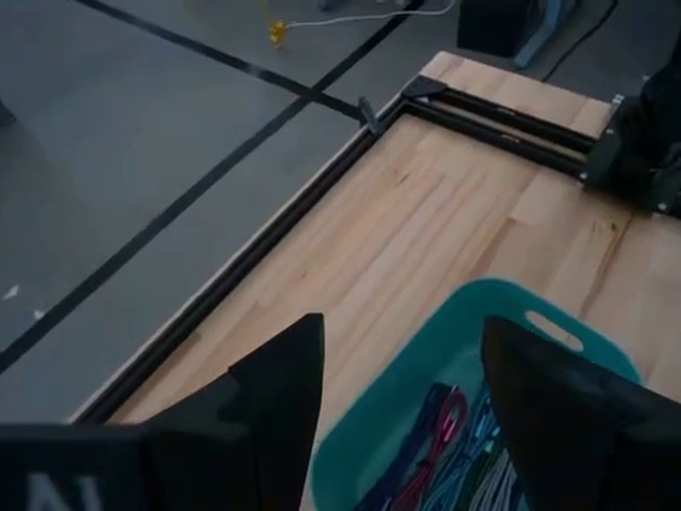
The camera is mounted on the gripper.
1. I'd like to know the distance between the surface at (649,54) and the surface at (56,156).
Approx. 2.88 meters
2. How far back from the lens is the surface at (217,400)?
Approx. 0.07 meters
3. What's the range from the camera to the surface at (2,359)?
Approx. 1.62 meters
4. What's the distance to the surface at (649,54) from the camera position?
Approx. 2.15 meters
5. Please compare the surface at (206,345) and the surface at (50,247) and say which is nearer to the camera.
The surface at (206,345)
6. How far into the scene is the surface at (205,48), counting from the camera?
Approx. 2.62 meters
7. how far away is the surface at (56,156) from the camera in this shot
Approx. 2.22 meters
8. Distance, the surface at (206,345) to the surface at (2,359)?
Approx. 1.44 meters
